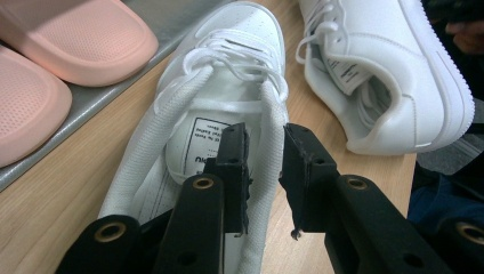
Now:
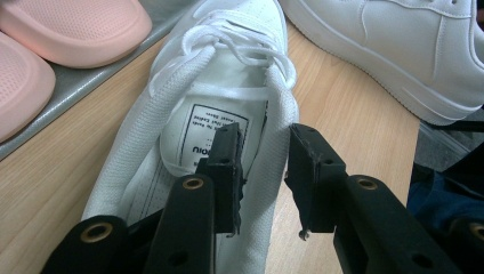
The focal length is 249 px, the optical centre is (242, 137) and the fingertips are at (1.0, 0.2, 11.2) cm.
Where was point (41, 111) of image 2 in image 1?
[60, 127]
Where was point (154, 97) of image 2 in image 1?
[160, 112]
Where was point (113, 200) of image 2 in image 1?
[123, 206]
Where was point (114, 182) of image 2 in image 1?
[125, 189]
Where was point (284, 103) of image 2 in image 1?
[276, 116]
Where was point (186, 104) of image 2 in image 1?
[189, 117]
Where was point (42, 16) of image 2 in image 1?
[60, 42]
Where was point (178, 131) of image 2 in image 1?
[182, 143]
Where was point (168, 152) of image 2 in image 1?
[173, 162]
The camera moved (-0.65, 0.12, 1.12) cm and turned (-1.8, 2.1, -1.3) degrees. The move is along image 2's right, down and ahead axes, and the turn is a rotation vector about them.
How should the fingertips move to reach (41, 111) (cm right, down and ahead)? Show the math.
Same point in image 1: (60, 127)
Lens distortion: small
Without the rotation = (60, 127) rotated by (1.8, -2.1, 1.3) degrees = (46, 114)
Shift in x = 46 - 41 = 5 px, too small to triangulate
Depth ≈ 16.8 cm
Right of the camera = (x - centre x) × depth / focal length = (41 - 242) × 16.8 / 249 = -13.6 cm
Down from the camera = (y - centre y) × depth / focal length = (111 - 137) × 16.8 / 249 = -1.8 cm
From the fingertips = (right, down, depth) - fingertips = (-13.6, -1.8, 16.8) - (1.0, 0.2, 11.2) = (-14.6, -2.0, 5.6) cm
Between the fingers? no
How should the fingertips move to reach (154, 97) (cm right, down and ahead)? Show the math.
Same point in image 1: (160, 112)
Lens distortion: small
Without the rotation = (160, 112) rotated by (1.8, -2.1, 1.3) degrees = (150, 102)
Shift in y = 102 - 97 = 5 px, too small to triangulate
Depth ≈ 11.7 cm
Right of the camera = (x - centre x) × depth / focal length = (154 - 242) × 11.7 / 249 = -4.1 cm
Down from the camera = (y - centre y) × depth / focal length = (97 - 137) × 11.7 / 249 = -1.9 cm
From the fingertips = (right, down, depth) - fingertips = (-4.1, -1.9, 11.7) - (1.0, 0.2, 11.2) = (-5.1, -2.1, 0.5) cm
Between the fingers? no
